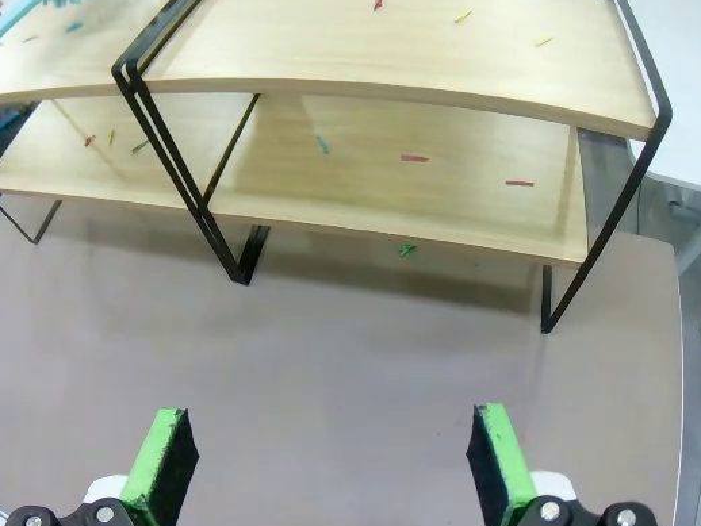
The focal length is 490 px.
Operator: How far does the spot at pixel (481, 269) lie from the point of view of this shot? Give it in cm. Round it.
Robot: It's about 62 cm away.
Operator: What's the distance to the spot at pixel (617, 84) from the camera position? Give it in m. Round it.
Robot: The spot at pixel (617, 84) sits about 0.31 m away.
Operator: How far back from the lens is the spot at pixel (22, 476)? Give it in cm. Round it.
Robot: That's 51 cm.
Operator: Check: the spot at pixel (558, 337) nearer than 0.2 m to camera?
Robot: No.
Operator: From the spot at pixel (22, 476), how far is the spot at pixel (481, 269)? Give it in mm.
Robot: ~673 mm
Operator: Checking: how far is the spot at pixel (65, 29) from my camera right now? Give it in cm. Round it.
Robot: 43 cm from the camera.
